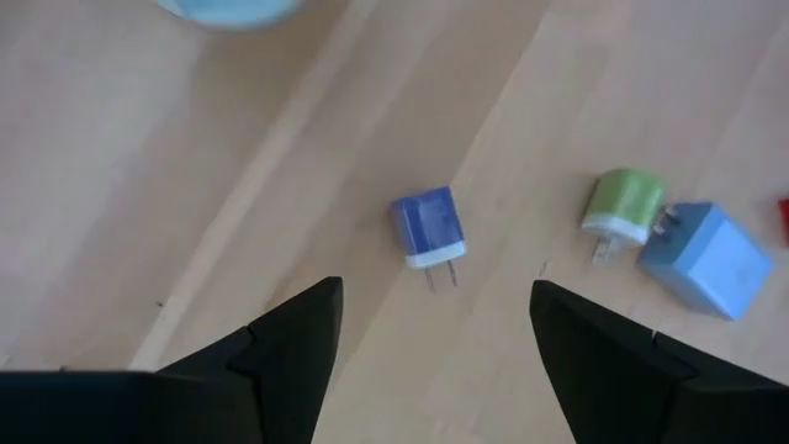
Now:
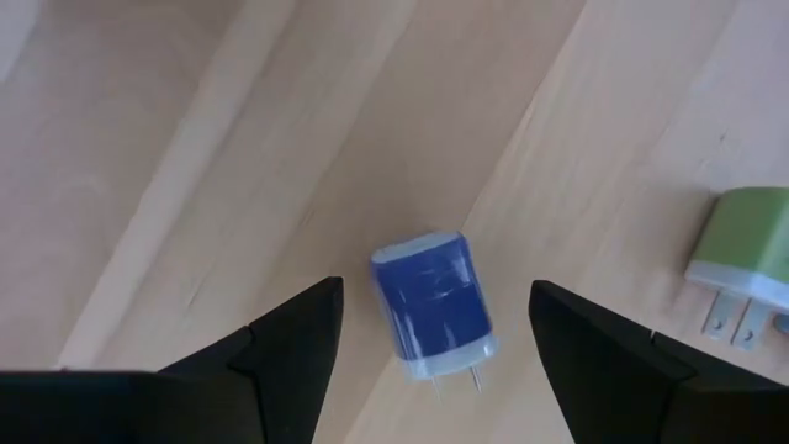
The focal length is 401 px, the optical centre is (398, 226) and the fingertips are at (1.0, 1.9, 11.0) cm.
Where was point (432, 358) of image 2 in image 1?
[426, 253]
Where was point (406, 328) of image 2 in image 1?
[411, 237]
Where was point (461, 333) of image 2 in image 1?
[444, 240]
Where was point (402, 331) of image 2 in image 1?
[408, 239]
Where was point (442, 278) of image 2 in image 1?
[434, 207]
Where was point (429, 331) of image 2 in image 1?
[425, 238]
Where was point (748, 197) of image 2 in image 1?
[612, 175]
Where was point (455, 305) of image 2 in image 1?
[441, 224]
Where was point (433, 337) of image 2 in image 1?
[426, 241]
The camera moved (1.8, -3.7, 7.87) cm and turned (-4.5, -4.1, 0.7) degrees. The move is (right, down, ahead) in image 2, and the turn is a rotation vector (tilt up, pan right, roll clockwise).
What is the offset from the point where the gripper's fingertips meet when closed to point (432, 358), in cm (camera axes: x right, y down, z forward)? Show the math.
Same point in image 1: (426, 253)
Lens distortion: small
Without the rotation = (426, 253) rotated by (4.5, 4.1, -0.7) degrees = (455, 221)
Parallax in y = 221 - 358 = -137 px
Pixels from centre = 221 - 226 = -5 px
Depth = (focal length * move down - pixels from centre * move ahead) / parallax = (401 * (-3.7) - (-5) * 7.87) / (-137) = (-1483.7 - (-39.35)) / (-137) = -1444.35 / (-137) = 10.5 cm
Right of the camera = (x - centre x) * depth / focal length = (432 - 398) * 10.5 / 401 = 0.9 cm
Down from the camera = (y - centre y) * depth / focal length = (358 - 226) * 10.5 / 401 = 3.5 cm
From the fingertips = (right, down, depth) - fingertips = (0.9, 3.5, 10.5) - (1.0, 1.9, 11.0) = (-0.1, 1.6, -0.5) cm
Between the fingers? maybe
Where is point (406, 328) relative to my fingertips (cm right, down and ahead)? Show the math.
Same point in image 1: (411, 237)
Lens distortion: small
Without the rotation = (411, 237) rotated by (4.5, 4.1, -0.7) degrees = (440, 205)
Parallax in y = 205 - 328 = -123 px
Pixels from centre = 205 - 226 = -21 px
Depth = (focal length * move down - pixels from centre * move ahead) / parallax = (401 * (-3.7) - (-21) * 7.87) / (-123) = (-1483.7 - (-165.27)) / (-123) = -1318.43 / (-123) = 10.7 cm
Right of the camera = (x - centre x) * depth / focal length = (406 - 398) * 10.7 / 401 = 0.2 cm
Down from the camera = (y - centre y) * depth / focal length = (328 - 226) * 10.7 / 401 = 2.7 cm
From the fingertips = (right, down, depth) - fingertips = (0.2, 2.7, 10.7) - (1.0, 1.9, 11.0) = (-0.8, 0.8, -0.3) cm
Between the fingers? yes
